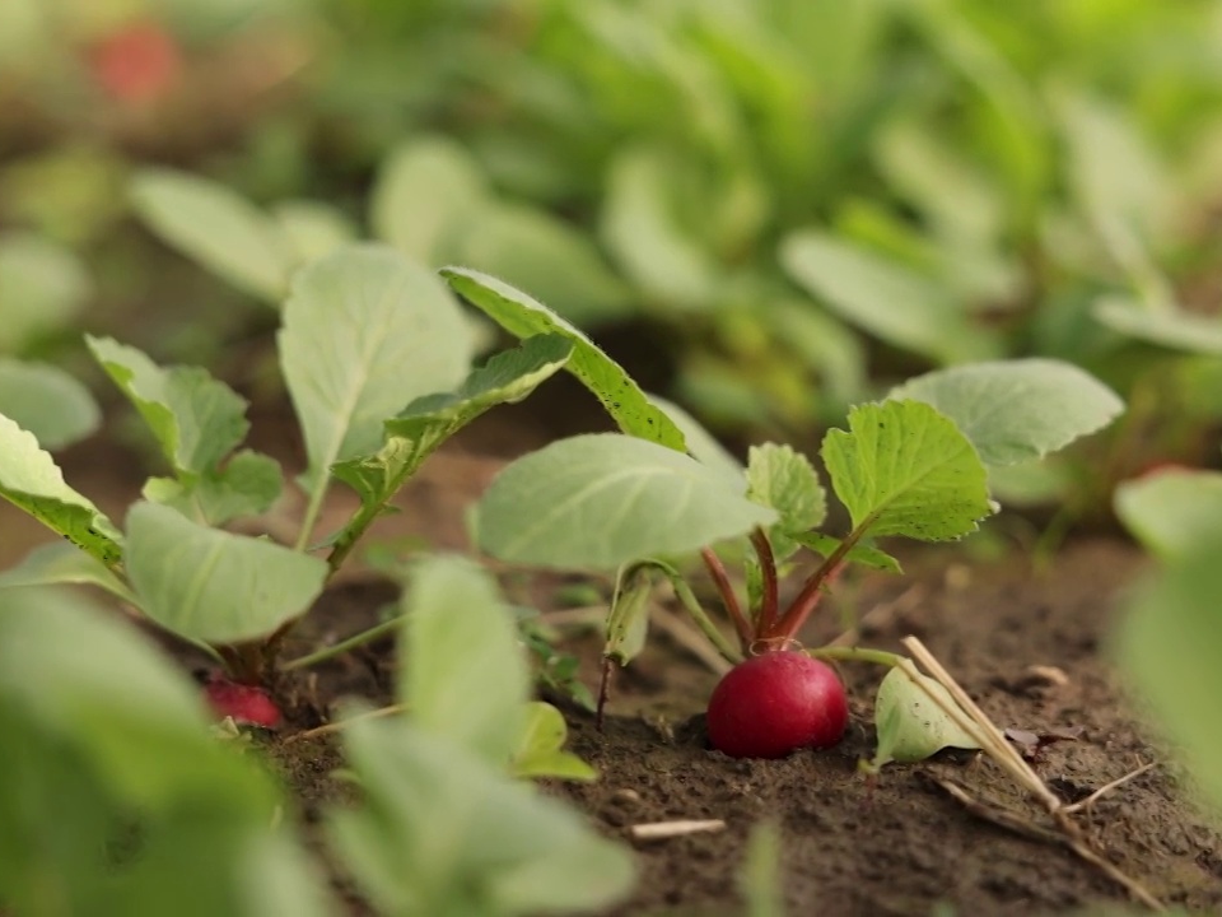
<question>Estimate the red stem at (812, 592)'s real width, not how big it looks in the image.</question>
<answer>Approximately 0.4 cm</answer>
<question>The green leaf at (607, 504) is how far from the camera?</question>
<answer>Approximately 41.2 cm</answer>
<question>How wide is the red radish at (778, 706) where the fingers would close on it?</question>
<answer>Approximately 2.6 cm</answer>
<question>I want to know how far the young plant at (765, 511) is from the camera.</question>
<answer>Approximately 42.6 cm</answer>
<question>If I'm looking through this camera, how far away is the plant stem at (345, 645)?</question>
<answer>Approximately 47.7 cm</answer>
<question>Measure the straight-line distance from the red stem at (812, 592) to the green leaf at (607, 504).</question>
<answer>Approximately 8.2 cm</answer>
